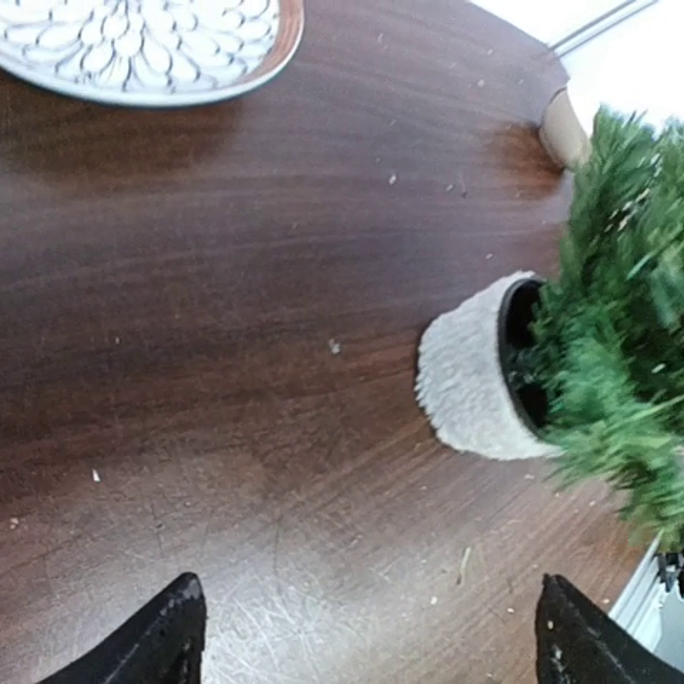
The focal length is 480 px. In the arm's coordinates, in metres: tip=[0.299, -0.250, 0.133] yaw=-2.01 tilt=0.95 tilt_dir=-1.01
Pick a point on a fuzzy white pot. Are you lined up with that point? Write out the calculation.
Fuzzy white pot: at (463, 392)
Going straight down, the gripper lands at: (200, 552)
Error right in the image ≈ 0.121 m
Error up in the image ≈ 0.083 m
Image right, in the arm's axes = (cos(yaw), sin(yaw)) = (cos(-2.01), sin(-2.01)) = (-0.425, -0.905)
Image up, in the arm's axes = (-sin(yaw), cos(yaw)) = (0.905, -0.425)
Move = error right × image right + error up × image up = 0.121 × (-0.425, -0.905) + 0.083 × (0.905, -0.425) = (0.024, -0.145) m
Target = tip + move = (0.299, -0.250) + (0.024, -0.145) = (0.323, -0.395) m
Length of the move = √(0.024² + (-0.145)²) = 0.147 m
Lined up (within 0.02 m)? 0.147 ≥ 0.02, so no
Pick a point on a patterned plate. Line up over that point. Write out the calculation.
Patterned plate: at (141, 53)
Going straight down, the gripper lands at: (200, 552)
Error right in the image ≈ -0.078 m
Error up in the image ≈ 0.237 m
Image right, in the arm's axes = (cos(yaw), sin(yaw)) = (cos(-2.01), sin(-2.01)) = (-0.425, -0.905)
Image up, in the arm's axes = (-sin(yaw), cos(yaw)) = (0.905, -0.425)
Move = error right × image right + error up × image up = -0.078 × (-0.425, -0.905) + 0.237 × (0.905, -0.425) = (0.248, -0.030) m
Target = tip + move = (0.299, -0.250) + (0.248, -0.030) = (0.547, -0.280) m
Length of the move = √(0.248² + (-0.030)²) = 0.250 m
Lined up before the move (within 0.02 m)? 0.250 ≥ 0.02, so no
